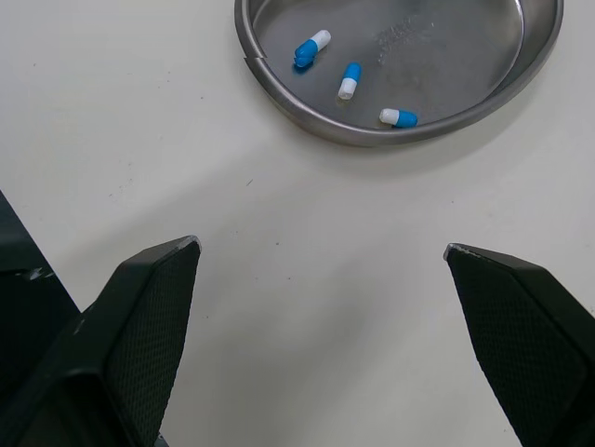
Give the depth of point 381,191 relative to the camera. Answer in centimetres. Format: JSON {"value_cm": 17.3}
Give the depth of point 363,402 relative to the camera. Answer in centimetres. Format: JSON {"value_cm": 14.6}
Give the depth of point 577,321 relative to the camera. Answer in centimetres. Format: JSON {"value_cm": 6.1}
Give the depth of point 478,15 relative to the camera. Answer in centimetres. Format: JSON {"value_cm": 20.1}
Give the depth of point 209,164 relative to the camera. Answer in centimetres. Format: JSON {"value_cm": 16.7}
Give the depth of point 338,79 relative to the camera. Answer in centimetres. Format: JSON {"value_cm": 18.2}
